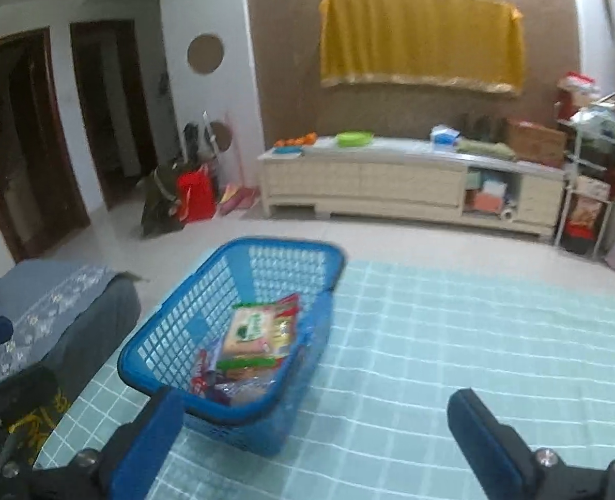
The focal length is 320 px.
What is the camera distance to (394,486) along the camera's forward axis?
219 mm

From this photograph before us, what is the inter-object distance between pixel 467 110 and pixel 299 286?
1556 mm

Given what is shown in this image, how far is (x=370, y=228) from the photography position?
1.496m

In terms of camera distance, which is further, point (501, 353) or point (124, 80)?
point (124, 80)

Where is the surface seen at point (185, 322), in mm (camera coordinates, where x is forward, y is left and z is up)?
(349, 145, -82)

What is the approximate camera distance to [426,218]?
4.893 ft

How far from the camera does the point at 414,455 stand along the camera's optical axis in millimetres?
245

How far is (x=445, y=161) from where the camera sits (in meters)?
1.317

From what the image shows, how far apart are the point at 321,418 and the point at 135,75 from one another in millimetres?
3238

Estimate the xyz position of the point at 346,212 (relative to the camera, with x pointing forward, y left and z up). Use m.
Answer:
(1.630, -0.199, 0.194)

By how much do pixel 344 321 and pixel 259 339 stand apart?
126mm

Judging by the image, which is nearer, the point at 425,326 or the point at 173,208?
the point at 425,326

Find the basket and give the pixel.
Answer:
(230, 412)

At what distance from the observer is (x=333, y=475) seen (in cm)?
23.6

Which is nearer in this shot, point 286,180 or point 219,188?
point 286,180

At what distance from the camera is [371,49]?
1.389 metres

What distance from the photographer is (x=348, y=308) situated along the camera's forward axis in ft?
1.448

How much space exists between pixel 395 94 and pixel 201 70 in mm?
1164
